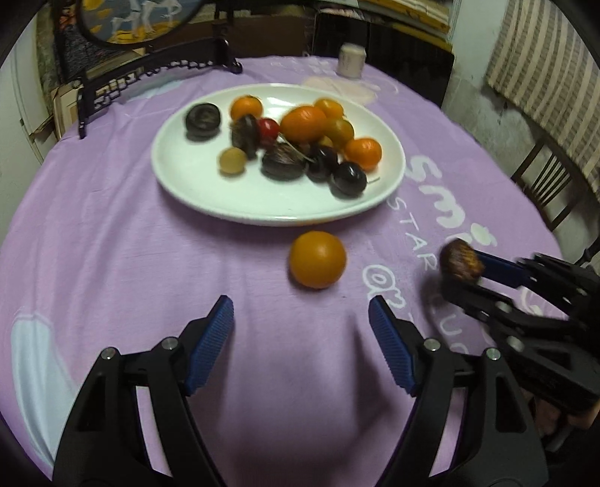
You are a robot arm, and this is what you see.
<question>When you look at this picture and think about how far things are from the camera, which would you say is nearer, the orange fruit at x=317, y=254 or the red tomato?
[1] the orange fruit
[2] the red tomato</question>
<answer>1</answer>
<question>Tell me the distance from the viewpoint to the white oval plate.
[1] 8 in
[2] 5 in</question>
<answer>1</answer>
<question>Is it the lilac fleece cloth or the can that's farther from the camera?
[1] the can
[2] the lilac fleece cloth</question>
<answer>1</answer>
